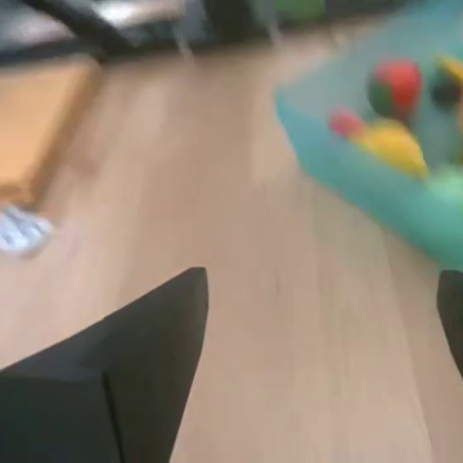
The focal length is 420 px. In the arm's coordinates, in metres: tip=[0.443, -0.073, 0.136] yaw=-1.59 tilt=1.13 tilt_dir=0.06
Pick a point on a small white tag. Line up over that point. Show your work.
Small white tag: at (17, 232)
Spot straight below the gripper: (347, 455)
Gap right in the image ≈ -0.256 m
Gap up in the image ≈ 0.174 m
Image right, in the arm's axes = (cos(yaw), sin(yaw)) = (cos(-1.59), sin(-1.59)) = (-0.019, -1.000)
Image up, in the arm's axes = (-sin(yaw), cos(yaw)) = (1.000, -0.019)
Move = gap right × image right + gap up × image up = -0.256 × (-0.019, -1.000) + 0.174 × (1.000, -0.019) = (0.179, 0.253) m
New position = tip + move = (0.443, -0.073) + (0.179, 0.253) = (0.622, 0.180) m
Length of the move = √(0.179² + 0.253²) = 0.310 m
Lined up before the move (within 0.02 m)? 0.310 ≥ 0.02, so no
